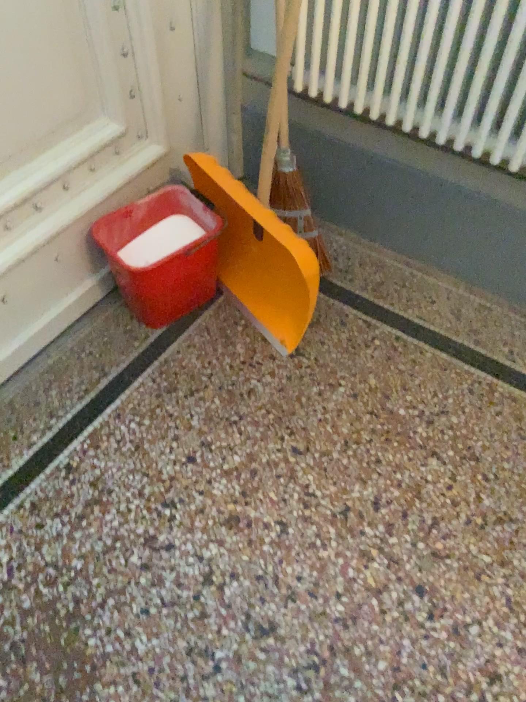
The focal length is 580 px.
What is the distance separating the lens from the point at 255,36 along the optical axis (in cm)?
167

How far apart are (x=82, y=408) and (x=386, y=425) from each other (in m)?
0.77

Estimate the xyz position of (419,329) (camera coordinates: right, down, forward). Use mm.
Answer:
(440, -41, 1621)

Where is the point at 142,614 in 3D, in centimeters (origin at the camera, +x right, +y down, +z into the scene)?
(-24, 55, 118)

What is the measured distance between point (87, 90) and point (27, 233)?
1.18 feet

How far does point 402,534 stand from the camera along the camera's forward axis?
4.15ft

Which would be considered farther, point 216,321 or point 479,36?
point 216,321

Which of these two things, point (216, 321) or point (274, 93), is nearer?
point (274, 93)

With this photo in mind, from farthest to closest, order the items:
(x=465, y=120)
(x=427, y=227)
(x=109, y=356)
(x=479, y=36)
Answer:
(x=427, y=227) > (x=109, y=356) > (x=465, y=120) > (x=479, y=36)

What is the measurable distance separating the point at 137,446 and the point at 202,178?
757mm

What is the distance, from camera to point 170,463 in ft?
4.52

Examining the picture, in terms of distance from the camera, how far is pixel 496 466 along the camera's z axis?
53.6 inches

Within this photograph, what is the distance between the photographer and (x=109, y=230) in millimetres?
1505

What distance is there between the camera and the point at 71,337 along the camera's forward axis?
1601mm

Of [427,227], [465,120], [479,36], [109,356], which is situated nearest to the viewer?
[479,36]

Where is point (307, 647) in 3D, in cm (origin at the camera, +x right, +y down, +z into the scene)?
(9, 59, 113)

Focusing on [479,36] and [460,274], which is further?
[460,274]

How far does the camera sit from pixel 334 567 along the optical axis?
1.22 meters

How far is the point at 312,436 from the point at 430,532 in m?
0.34

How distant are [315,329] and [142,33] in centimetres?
86

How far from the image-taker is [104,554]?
1250mm

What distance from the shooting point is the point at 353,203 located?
178 centimetres

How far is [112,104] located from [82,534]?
3.34ft
